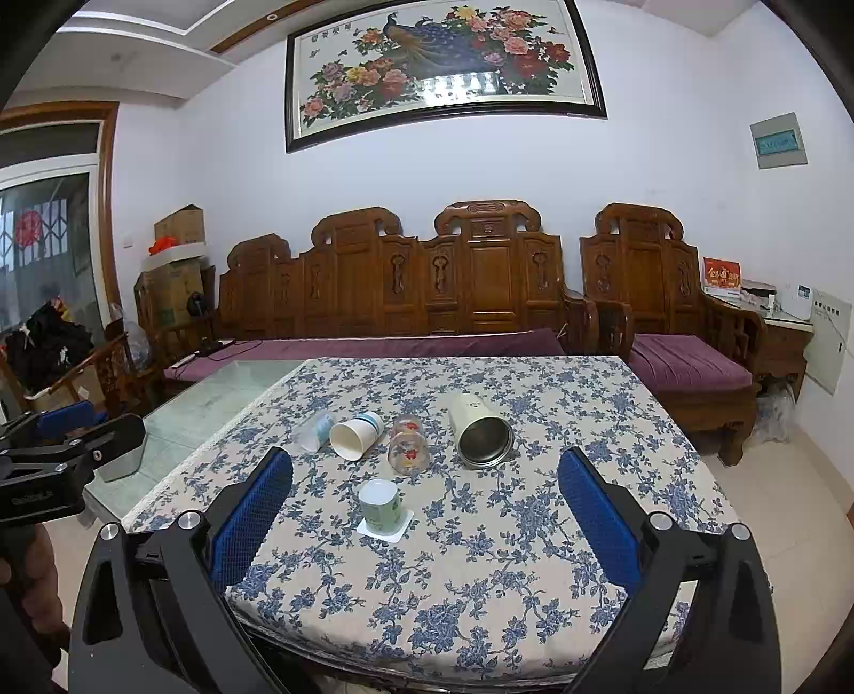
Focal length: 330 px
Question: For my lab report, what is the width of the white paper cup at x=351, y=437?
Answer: 5.9 centimeters

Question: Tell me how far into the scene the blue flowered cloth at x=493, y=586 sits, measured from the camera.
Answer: 29.4 centimeters

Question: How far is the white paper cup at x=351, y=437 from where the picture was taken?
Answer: 53.3 centimeters

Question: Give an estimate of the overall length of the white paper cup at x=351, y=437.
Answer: 10.1 centimeters

